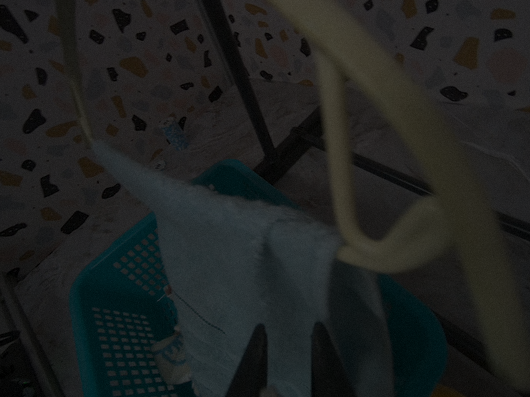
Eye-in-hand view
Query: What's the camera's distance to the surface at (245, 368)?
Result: 7.1cm from the camera.
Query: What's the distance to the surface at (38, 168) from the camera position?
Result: Somewhere near 58.6cm.
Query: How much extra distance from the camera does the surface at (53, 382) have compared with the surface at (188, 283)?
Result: By about 12.3cm.
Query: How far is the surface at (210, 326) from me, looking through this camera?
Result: That's 26.6cm.
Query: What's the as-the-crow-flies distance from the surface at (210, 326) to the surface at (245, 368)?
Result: 21.5cm
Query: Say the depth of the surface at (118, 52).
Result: 62.0cm, roughly.
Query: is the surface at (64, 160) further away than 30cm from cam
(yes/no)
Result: Yes.
